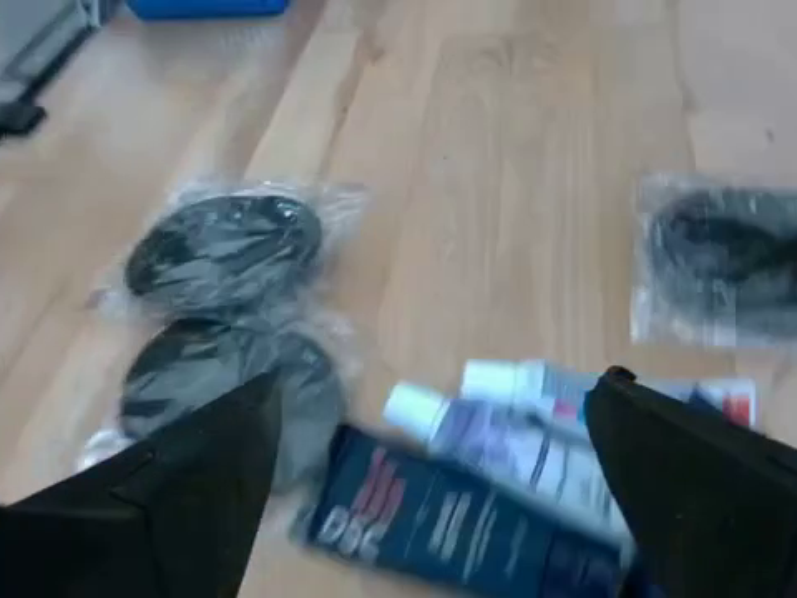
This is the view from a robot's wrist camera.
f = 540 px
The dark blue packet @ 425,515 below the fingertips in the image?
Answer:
Yes.
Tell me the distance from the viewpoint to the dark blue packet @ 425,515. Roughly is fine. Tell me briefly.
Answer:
Estimated at 7in.
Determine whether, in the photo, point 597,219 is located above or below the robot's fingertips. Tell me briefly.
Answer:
In the photo, point 597,219 is above the robot's fingertips.
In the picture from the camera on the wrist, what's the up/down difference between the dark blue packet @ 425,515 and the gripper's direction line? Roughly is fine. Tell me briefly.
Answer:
3in down in the wrist view.
